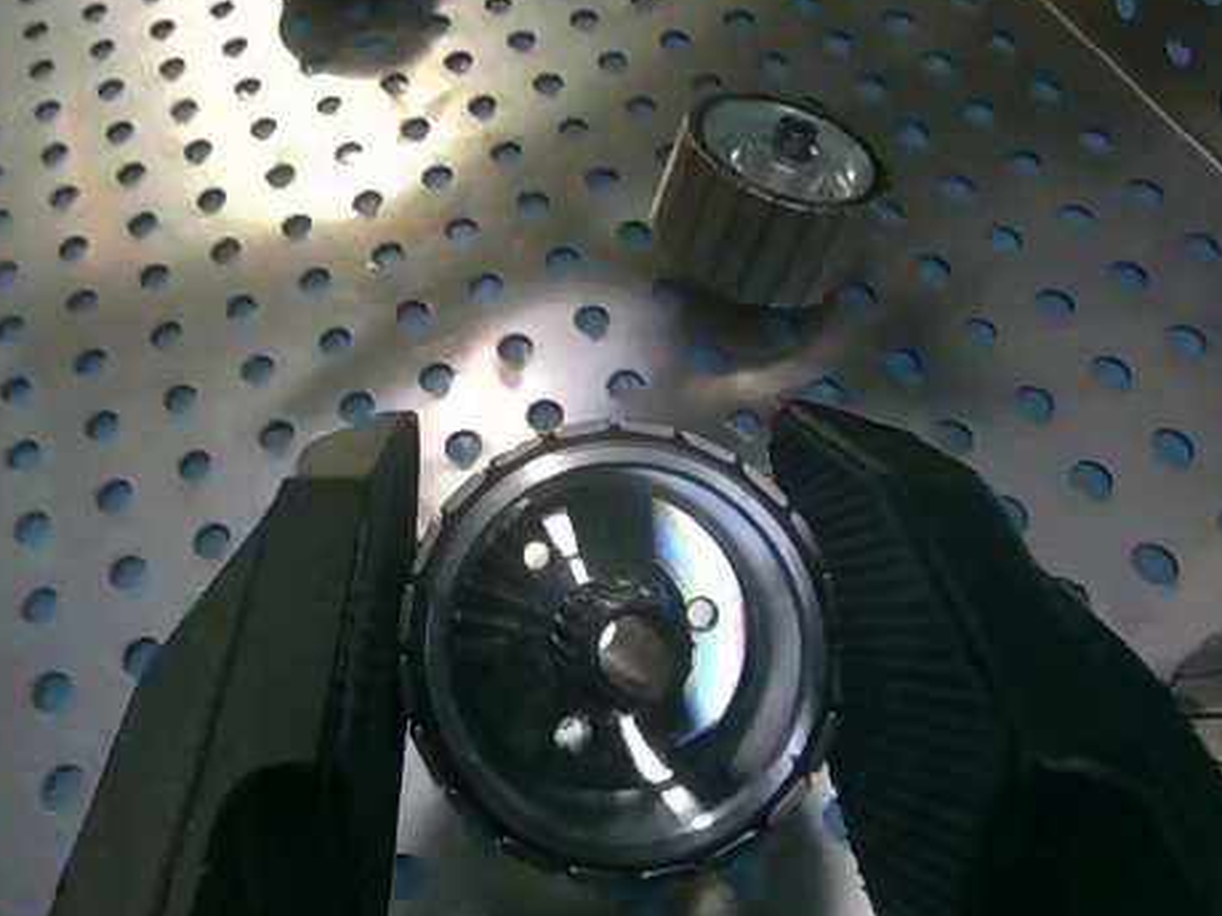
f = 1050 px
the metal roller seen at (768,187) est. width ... 3.3 cm.
